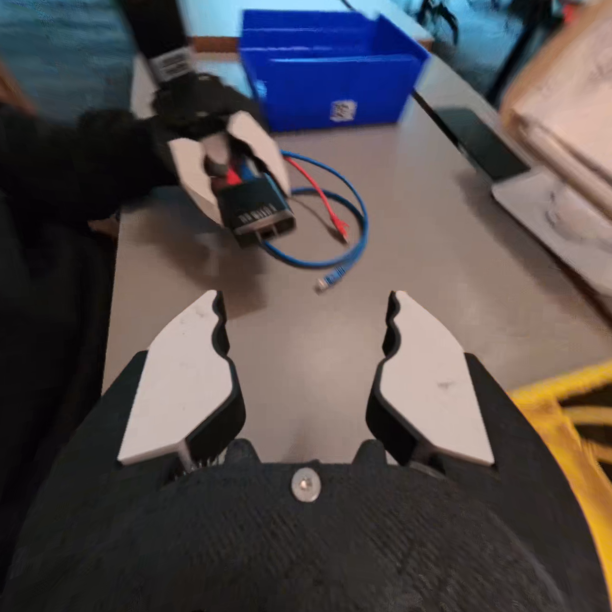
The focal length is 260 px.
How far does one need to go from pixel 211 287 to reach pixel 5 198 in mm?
229

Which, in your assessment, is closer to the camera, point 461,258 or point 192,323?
point 192,323

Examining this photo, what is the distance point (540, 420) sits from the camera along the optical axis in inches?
10.19

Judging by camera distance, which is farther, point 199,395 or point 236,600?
point 199,395

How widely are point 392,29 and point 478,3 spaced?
5313 mm

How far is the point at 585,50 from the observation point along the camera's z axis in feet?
0.985

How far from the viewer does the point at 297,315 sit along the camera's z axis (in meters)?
0.294

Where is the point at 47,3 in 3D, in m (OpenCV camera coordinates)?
(-2.460, -2.885, 2.447)

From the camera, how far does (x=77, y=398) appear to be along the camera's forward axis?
0.831 ft

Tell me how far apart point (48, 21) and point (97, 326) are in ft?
12.544

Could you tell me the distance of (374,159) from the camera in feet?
1.488

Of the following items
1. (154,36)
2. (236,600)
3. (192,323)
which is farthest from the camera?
(154,36)

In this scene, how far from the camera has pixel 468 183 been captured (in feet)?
1.456

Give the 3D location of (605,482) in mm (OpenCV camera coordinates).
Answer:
(274, 161, 235)

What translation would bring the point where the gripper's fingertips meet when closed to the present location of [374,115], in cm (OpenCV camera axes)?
(13.0, -35.5, 34.5)

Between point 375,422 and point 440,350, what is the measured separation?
0.035 meters

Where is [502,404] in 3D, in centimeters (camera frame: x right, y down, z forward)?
(5.4, 2.7, 7.0)

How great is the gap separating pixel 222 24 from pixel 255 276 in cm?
73.3

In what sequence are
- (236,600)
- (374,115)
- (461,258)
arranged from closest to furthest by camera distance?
(236,600) < (461,258) < (374,115)

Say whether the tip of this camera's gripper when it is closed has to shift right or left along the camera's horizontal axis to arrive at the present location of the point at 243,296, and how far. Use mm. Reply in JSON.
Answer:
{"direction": "left", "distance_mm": 73}

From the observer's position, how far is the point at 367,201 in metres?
0.398

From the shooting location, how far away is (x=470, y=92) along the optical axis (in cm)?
61.4

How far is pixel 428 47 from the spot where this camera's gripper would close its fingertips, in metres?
0.953

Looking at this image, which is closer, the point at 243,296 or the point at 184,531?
the point at 184,531

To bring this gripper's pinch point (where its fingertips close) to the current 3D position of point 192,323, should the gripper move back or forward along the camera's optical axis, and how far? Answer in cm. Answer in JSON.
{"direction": "back", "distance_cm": 4.5}

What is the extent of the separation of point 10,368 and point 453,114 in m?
0.810

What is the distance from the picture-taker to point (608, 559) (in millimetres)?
210
